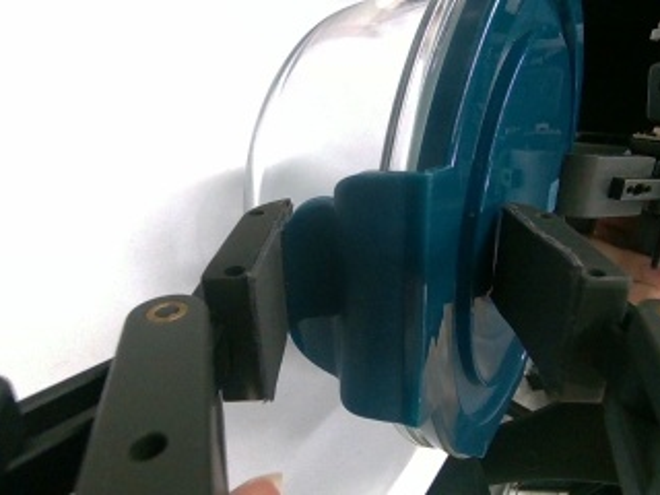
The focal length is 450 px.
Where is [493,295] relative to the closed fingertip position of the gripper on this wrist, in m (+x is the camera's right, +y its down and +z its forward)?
(0.030, 0.018, 0.010)

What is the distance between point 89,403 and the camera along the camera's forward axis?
0.074m

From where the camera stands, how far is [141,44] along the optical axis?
0.172 metres

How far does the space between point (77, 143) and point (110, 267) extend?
4.0 cm

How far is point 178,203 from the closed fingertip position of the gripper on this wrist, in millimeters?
86

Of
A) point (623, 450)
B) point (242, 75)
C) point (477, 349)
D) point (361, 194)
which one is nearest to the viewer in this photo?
point (623, 450)

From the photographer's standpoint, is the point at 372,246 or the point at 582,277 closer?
the point at 582,277

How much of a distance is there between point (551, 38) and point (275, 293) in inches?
4.41

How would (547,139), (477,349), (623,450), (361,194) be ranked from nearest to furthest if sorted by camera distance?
(623,450), (361,194), (477,349), (547,139)

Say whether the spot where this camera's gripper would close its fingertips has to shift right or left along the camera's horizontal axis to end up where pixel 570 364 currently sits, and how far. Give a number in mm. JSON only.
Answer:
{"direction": "right", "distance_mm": 30}

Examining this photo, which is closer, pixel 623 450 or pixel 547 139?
pixel 623 450

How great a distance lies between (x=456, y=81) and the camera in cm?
9.3

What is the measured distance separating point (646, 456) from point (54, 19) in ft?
0.632

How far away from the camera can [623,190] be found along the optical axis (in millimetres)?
158

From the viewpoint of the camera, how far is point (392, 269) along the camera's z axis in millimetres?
94

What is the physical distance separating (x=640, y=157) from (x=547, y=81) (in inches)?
2.23

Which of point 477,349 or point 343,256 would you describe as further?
point 477,349

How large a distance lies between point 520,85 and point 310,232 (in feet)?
0.236

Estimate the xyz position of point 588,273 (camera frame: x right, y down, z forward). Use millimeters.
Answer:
(46, 5, 75)

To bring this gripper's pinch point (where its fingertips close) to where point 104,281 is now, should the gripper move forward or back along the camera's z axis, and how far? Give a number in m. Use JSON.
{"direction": "forward", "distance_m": 0.029}

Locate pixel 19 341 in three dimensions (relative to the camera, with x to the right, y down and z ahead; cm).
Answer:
(-7.7, 2.3, 11.7)

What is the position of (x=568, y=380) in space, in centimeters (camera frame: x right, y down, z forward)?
(4.5, 2.5, 8.0)

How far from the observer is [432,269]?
0.093 metres

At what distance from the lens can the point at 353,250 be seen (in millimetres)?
97

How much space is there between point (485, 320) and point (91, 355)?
0.361 ft

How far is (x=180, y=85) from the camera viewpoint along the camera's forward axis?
0.586ft

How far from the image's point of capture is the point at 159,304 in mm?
79
